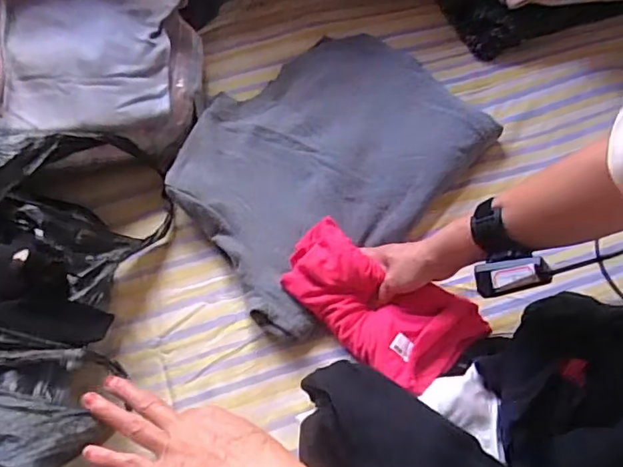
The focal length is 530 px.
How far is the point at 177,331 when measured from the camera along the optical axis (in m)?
0.675

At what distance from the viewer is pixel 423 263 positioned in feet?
1.995

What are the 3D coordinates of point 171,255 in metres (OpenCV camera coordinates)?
(-0.189, 0.029, 0.721)

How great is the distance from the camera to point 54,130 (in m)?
0.665

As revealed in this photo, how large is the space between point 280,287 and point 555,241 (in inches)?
12.45

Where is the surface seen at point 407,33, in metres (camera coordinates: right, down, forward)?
(0.160, -0.334, 0.885)

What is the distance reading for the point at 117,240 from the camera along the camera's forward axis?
26.83 inches

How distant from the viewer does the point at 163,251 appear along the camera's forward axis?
718 mm

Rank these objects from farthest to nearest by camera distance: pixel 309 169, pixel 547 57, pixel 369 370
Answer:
pixel 547 57
pixel 309 169
pixel 369 370

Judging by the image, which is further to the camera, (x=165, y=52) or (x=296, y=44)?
(x=296, y=44)

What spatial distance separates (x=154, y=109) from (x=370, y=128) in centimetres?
29.9

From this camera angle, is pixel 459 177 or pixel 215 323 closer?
pixel 215 323

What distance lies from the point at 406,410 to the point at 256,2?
0.708 metres

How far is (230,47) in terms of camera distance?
884mm

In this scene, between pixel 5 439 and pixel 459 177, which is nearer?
pixel 5 439

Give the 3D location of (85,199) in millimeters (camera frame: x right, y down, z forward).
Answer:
(-316, -48, 743)

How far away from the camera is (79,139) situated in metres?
0.670

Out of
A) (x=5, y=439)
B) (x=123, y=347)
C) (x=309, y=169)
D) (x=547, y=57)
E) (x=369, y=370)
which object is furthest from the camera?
(x=547, y=57)

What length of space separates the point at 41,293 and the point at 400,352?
1.297 feet

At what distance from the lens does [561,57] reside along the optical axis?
841 millimetres

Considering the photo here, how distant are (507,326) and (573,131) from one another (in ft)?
1.065

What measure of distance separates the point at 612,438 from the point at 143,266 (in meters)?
0.578

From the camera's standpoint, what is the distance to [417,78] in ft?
2.644
